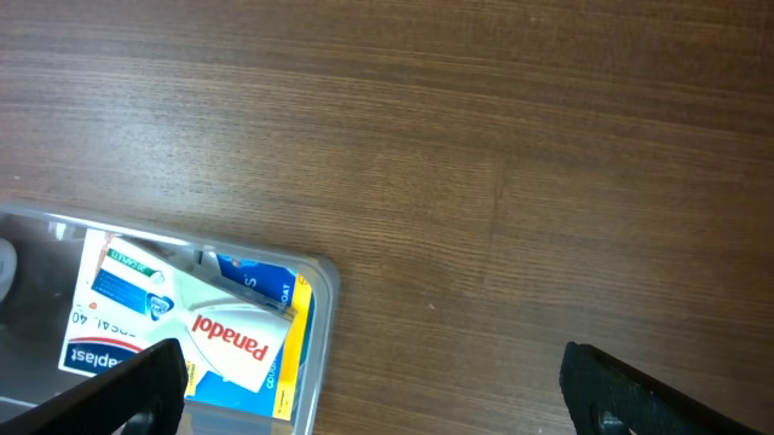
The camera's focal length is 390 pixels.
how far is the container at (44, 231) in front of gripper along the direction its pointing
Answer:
8.1 in.
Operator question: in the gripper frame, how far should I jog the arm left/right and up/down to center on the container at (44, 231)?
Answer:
Left 10.9 in, down 2.8 in.
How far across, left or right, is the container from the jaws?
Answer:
Left 10.9 in.
